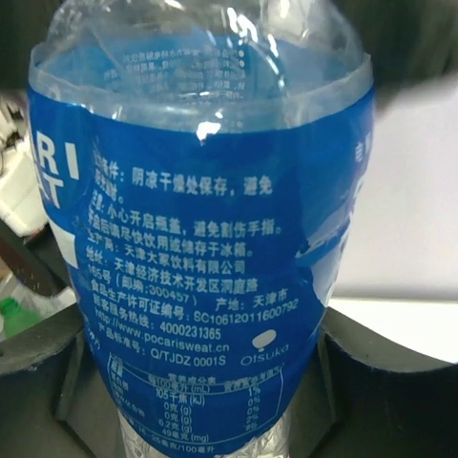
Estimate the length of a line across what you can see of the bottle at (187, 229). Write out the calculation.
Real span: about 4.8 cm
Edge pixels: (52, 229), (347, 229)
Apparent span = 347 - 52 = 295 px
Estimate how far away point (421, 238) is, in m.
0.64
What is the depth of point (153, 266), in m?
0.06
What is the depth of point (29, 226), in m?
0.40
